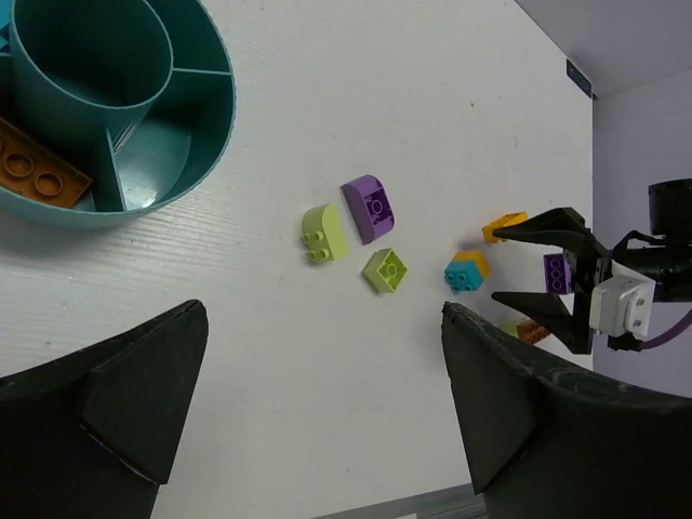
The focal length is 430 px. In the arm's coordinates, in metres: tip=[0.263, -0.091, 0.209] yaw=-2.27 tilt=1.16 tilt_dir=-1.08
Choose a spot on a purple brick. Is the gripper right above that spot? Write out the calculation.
Purple brick: pixel (366, 197)
Going straight down, the gripper lands at: (152, 315)
Offset right in the image: about 0.182 m
Offset up in the image: about 0.113 m
Image right, in the arm's axes = (cos(yaw), sin(yaw)) = (cos(-2.27), sin(-2.27)) = (-0.644, -0.765)
Image up, in the arm's axes = (-sin(yaw), cos(yaw)) = (0.765, -0.644)
Move = offset right * image right + offset up * image up = 0.182 * (-0.644, -0.765) + 0.113 * (0.765, -0.644) = (-0.031, -0.212) m
Target = tip + move = (0.263, -0.091) + (-0.031, -0.212) = (0.232, -0.303) m
Length of the move = sqrt((-0.031)^2 + (-0.212)^2) = 0.214 m
Lined up (within 0.02 m)? 0.214 >= 0.02, so no
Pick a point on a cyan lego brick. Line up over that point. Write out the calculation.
Cyan lego brick: pixel (462, 275)
Going straight down, the gripper lands at: (152, 315)
Offset right in the image: about 0.329 m
Offset up in the image: about 0.049 m
Image right, in the arm's axes = (cos(yaw), sin(yaw)) = (cos(-2.27), sin(-2.27)) = (-0.644, -0.765)
Image up, in the arm's axes = (-sin(yaw), cos(yaw)) = (0.765, -0.644)
Move = offset right * image right + offset up * image up = 0.329 * (-0.644, -0.765) + 0.049 * (0.765, -0.644) = (-0.174, -0.283) m
Target = tip + move = (0.263, -0.091) + (-0.174, -0.283) = (0.089, -0.374) m
Length of the move = sqrt((-0.174)^2 + (-0.283)^2) = 0.332 m
Lined up before the move (within 0.02 m)? 0.332 >= 0.02, so no
